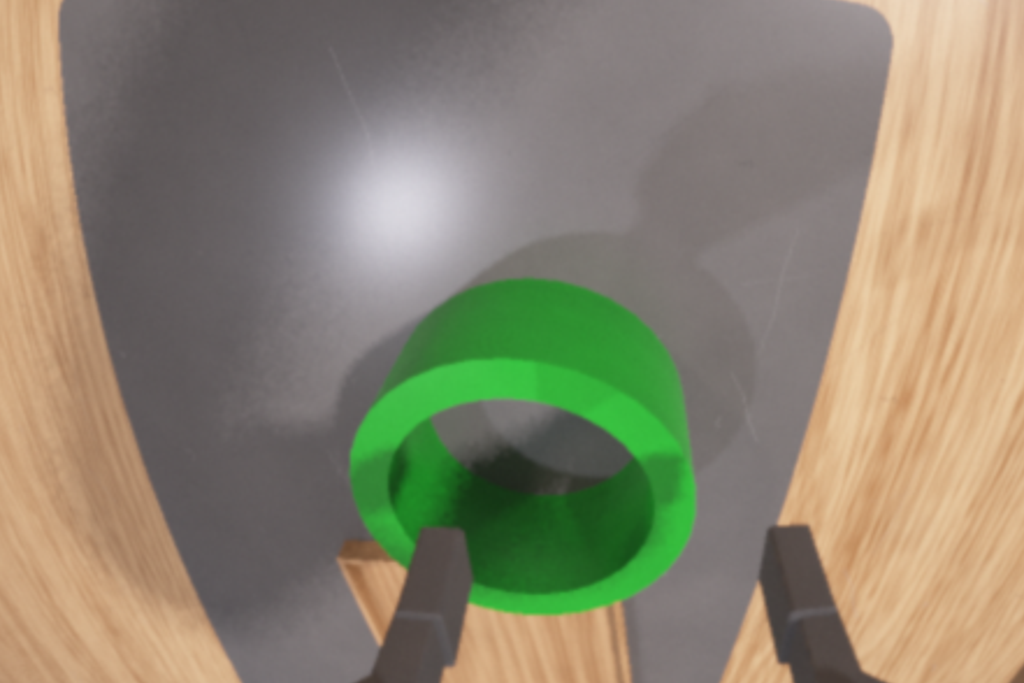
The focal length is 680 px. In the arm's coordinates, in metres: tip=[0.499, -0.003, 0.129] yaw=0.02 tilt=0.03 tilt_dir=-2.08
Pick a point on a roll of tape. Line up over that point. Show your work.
Roll of tape: at (500, 523)
Where the gripper would land: (617, 432)
Offset right in the image ≈ -0.040 m
Offset up in the image ≈ -0.063 m
Image right, in the arm's axes = (cos(yaw), sin(yaw)) = (cos(0.02), sin(0.02)) = (1.000, 0.020)
Image up, in the arm's axes = (-sin(yaw), cos(yaw)) = (-0.020, 1.000)
Move = offset right × image right + offset up × image up = -0.040 × (1.000, 0.020) + (-0.063) × (-0.020, 1.000) = (-0.039, -0.064) m
Goal = tip + move = (0.499, -0.003) + (-0.039, -0.064) = (0.460, -0.067) m
Distance to move = √((-0.039)² + (-0.064)²) = 0.075 m
Lined up already (within 0.02 m)? 0.075 ≥ 0.02, so no
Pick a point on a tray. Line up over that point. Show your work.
Tray: at (514, 658)
Where the gripper would land: (617, 432)
Offset right in the image ≈ -0.048 m
Offset up in the image ≈ -0.171 m
Image right, in the arm's axes = (cos(yaw), sin(yaw)) = (cos(0.02), sin(0.02)) = (1.000, 0.020)
Image up, in the arm's axes = (-sin(yaw), cos(yaw)) = (-0.020, 1.000)
Move = offset right × image right + offset up × image up = -0.048 × (1.000, 0.020) + (-0.171) × (-0.020, 1.000) = (-0.045, -0.172) m
Goal = tip + move = (0.499, -0.003) + (-0.045, -0.172) = (0.454, -0.175) m
Distance to move = √((-0.045)² + (-0.172)²) = 0.178 m
Lined up already (within 0.02 m)? 0.178 ≥ 0.02, so no
